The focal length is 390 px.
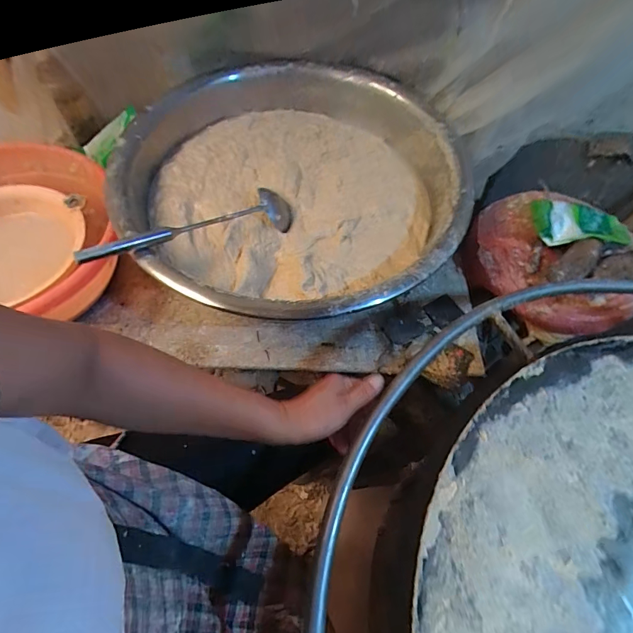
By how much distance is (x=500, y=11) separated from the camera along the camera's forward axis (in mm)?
669

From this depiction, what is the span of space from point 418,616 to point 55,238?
794mm

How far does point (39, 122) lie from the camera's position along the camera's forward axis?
875mm

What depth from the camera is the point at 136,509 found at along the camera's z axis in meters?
0.413

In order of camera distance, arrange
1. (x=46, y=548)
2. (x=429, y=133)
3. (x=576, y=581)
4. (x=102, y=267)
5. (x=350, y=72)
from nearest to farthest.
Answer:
(x=46, y=548), (x=576, y=581), (x=102, y=267), (x=429, y=133), (x=350, y=72)

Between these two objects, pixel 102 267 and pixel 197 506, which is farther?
pixel 102 267

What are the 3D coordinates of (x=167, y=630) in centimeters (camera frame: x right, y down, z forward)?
(-13.6, 28.6, 35.4)

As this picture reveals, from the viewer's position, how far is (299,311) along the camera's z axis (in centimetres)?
52.7

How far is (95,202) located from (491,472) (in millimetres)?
797

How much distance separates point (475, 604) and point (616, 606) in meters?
0.125

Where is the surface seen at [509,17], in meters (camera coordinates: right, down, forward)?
(0.334, -0.517, 0.672)

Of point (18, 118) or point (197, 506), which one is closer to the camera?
point (197, 506)

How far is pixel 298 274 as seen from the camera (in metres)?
0.643

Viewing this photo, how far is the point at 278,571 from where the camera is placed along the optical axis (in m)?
0.503

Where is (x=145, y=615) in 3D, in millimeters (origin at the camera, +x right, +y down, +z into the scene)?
(-146, 255, 331)

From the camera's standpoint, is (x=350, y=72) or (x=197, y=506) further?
(x=350, y=72)

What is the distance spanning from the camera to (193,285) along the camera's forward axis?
0.545 meters

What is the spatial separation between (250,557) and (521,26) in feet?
3.098

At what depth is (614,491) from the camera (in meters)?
0.385

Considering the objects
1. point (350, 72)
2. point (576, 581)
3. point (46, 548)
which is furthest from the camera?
point (350, 72)

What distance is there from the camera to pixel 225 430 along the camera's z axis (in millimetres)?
400

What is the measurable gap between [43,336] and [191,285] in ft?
0.807

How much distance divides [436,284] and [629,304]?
12.79 inches
